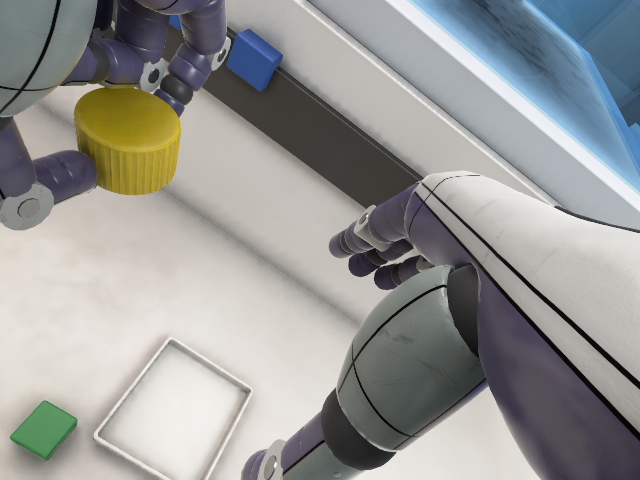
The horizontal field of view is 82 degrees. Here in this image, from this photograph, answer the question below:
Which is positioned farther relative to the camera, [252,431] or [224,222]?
[224,222]

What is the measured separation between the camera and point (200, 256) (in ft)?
1.441

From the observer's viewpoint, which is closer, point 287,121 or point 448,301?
point 448,301

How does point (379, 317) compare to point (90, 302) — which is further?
point (90, 302)

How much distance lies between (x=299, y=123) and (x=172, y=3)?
0.222 meters

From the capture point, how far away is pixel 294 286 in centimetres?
48.2

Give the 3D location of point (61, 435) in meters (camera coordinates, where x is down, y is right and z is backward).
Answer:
(0.147, -0.194, -0.278)

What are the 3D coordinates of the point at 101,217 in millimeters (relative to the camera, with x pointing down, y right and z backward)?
(-25, -239, -406)

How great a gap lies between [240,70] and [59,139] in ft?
0.892

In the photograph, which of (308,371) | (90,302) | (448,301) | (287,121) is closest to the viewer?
(448,301)

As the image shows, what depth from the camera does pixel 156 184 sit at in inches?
6.02

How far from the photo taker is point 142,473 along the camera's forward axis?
30.8 centimetres

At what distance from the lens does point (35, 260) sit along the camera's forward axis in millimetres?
353

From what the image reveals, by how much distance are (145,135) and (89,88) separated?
0.340 m

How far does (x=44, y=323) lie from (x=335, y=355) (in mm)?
301

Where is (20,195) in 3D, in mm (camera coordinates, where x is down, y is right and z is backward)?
(-14, -91, -113)

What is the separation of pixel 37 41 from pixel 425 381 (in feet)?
0.360

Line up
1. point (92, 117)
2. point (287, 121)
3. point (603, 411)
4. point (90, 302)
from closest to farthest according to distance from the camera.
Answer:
1. point (603, 411)
2. point (92, 117)
3. point (287, 121)
4. point (90, 302)

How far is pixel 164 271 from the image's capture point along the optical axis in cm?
40.9

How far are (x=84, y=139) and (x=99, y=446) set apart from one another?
28.5 cm

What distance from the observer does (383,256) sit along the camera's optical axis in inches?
7.61

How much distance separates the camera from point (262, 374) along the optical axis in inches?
15.78

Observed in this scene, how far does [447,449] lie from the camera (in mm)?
463
